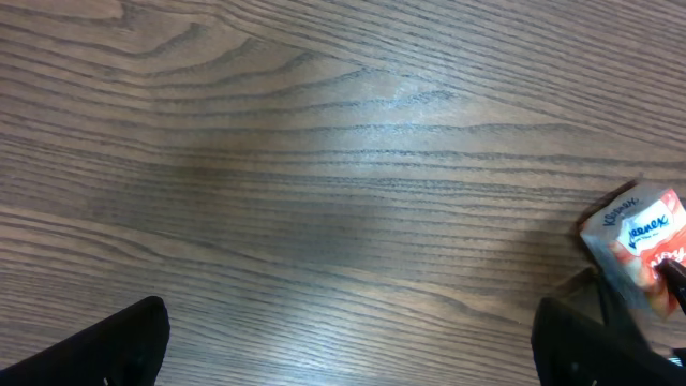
Input: After going 0.19 m forward, am I still short of the packet?
Output: no
Input: Which way is the packet from the fingertips, left or right, and how far?
Output: Probably 0.173 m to the right.
